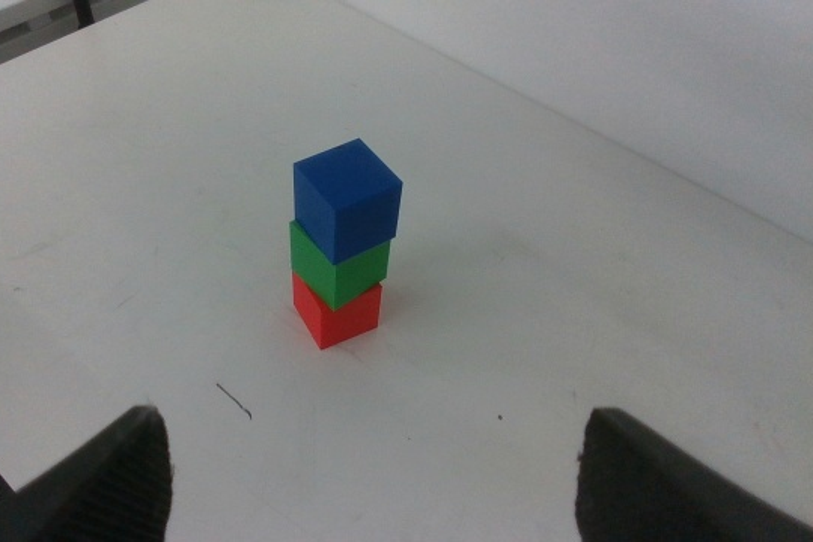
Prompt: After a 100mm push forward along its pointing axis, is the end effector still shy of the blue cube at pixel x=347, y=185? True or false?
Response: true

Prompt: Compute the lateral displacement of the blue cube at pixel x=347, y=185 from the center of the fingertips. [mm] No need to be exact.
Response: 5mm to the left

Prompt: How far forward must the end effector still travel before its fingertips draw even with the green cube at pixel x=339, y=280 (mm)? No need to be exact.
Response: approximately 315mm

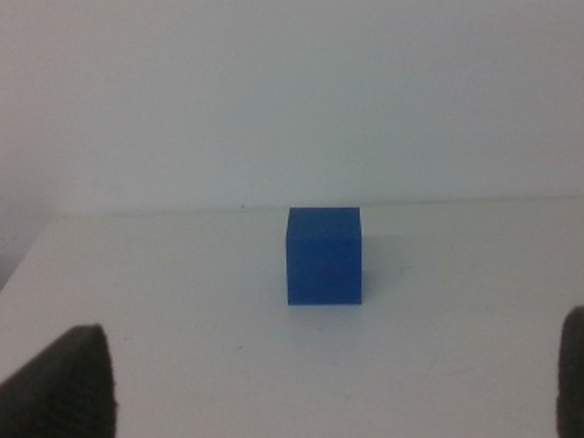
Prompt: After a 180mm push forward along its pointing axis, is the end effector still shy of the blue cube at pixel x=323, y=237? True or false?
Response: true

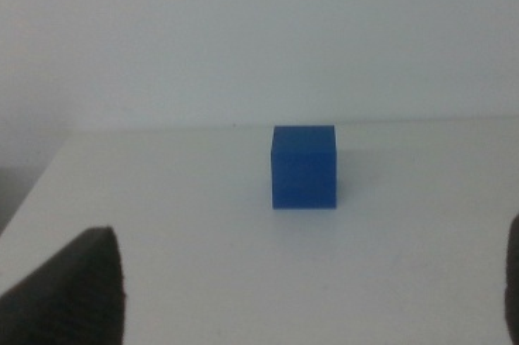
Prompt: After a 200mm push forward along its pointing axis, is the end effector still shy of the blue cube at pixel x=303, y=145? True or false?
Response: true

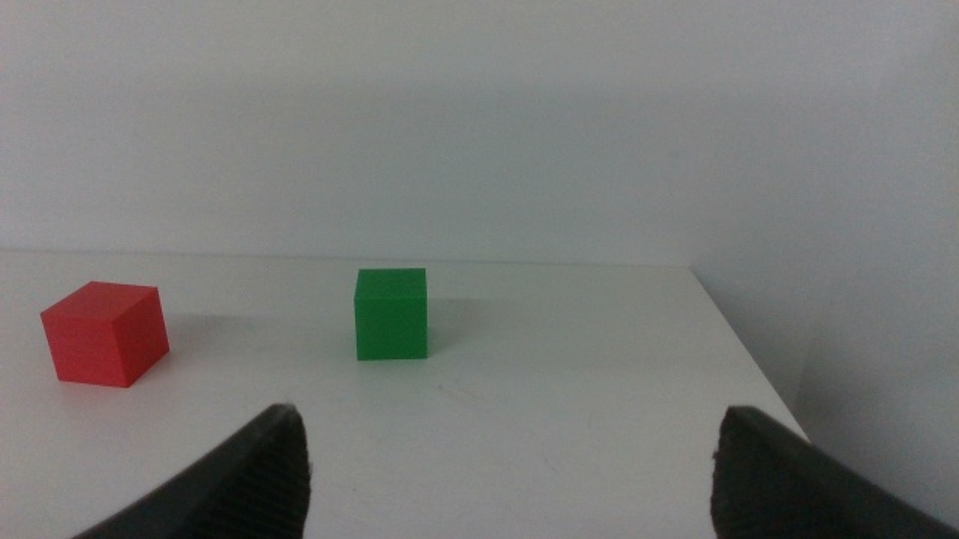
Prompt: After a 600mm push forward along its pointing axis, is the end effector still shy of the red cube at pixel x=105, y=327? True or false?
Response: false

